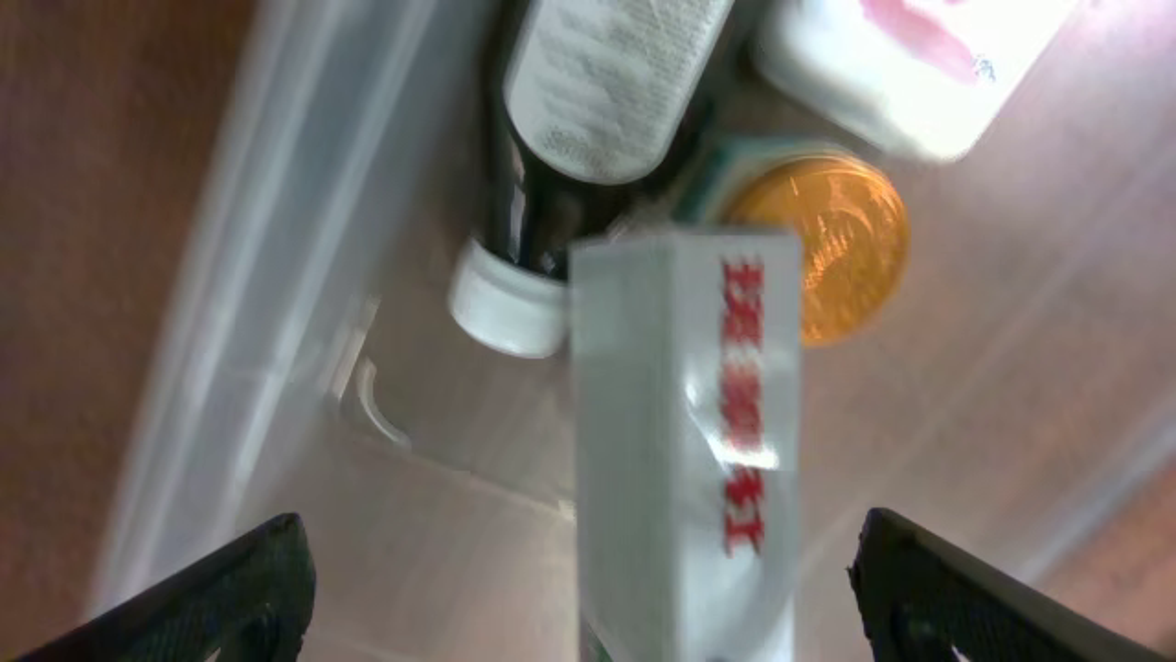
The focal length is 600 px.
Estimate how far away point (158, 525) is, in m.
0.202
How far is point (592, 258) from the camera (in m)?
0.127
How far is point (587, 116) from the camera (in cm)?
12.4
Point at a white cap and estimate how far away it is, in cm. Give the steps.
Position in the image: (508, 304)
Edges: (489, 346), (525, 270)
Apparent size = sqrt((525 - 489)^2 + (346 - 270)^2) = 84 px
Physical size: about 2.1 cm
Distance = focal length * physical size / apparent size = 600 * 2.1 / 84 = 15.0 cm
